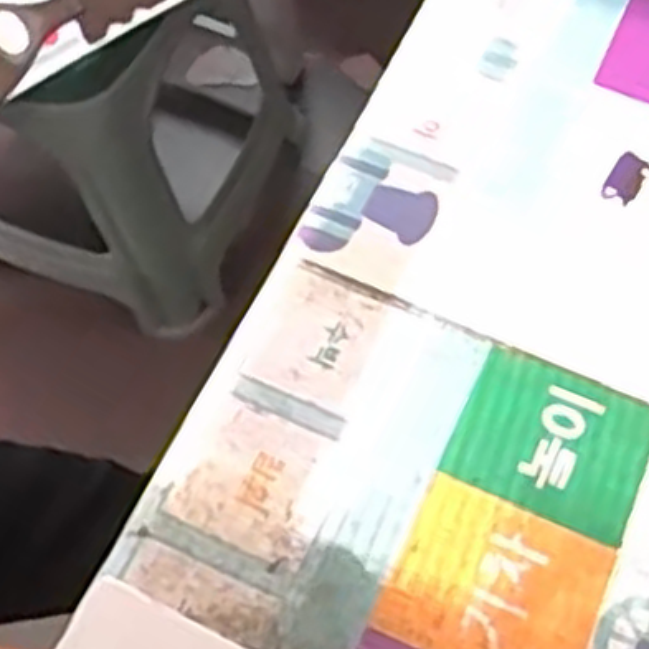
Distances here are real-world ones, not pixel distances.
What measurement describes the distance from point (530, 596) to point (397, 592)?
0.184 ft

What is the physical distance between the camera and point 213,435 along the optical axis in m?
0.519

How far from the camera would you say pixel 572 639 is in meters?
0.470

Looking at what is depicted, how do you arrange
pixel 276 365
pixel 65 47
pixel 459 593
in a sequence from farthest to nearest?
pixel 65 47 > pixel 276 365 > pixel 459 593

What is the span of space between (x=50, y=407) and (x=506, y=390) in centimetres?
98.4

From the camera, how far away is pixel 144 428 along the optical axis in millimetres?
1400

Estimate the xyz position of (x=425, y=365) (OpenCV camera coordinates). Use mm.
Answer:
(47, 19, 526)

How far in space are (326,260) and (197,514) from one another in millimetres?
132

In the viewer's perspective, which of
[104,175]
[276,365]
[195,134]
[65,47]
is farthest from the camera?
[195,134]

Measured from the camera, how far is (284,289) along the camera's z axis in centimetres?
54.7

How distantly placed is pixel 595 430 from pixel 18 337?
1031mm

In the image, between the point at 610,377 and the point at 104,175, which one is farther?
the point at 104,175

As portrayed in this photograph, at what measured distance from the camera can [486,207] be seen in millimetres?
556

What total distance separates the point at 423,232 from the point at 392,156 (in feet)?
0.156

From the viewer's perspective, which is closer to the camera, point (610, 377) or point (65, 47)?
point (610, 377)

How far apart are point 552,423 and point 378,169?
158 mm

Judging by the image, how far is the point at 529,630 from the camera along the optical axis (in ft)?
1.557

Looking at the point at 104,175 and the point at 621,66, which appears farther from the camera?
the point at 104,175

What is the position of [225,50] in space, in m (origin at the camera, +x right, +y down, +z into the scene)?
(-0.131, -0.361, 1.465)

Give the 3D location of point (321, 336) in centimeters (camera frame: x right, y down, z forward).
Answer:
(-0.1, 0.5, 53.7)

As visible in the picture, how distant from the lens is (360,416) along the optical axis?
0.518m

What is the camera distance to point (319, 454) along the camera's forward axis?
1.681 feet

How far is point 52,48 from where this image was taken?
1.009 meters
